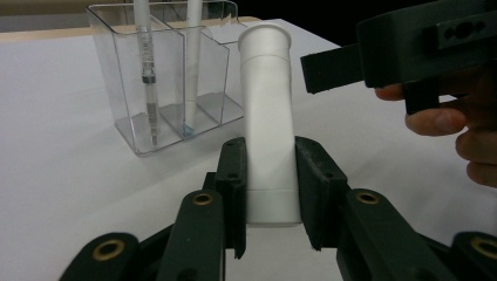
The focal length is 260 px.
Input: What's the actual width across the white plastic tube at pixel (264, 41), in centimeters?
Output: Somewhere near 1.7 cm.
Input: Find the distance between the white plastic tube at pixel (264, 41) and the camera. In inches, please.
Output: That's 4.0 in.
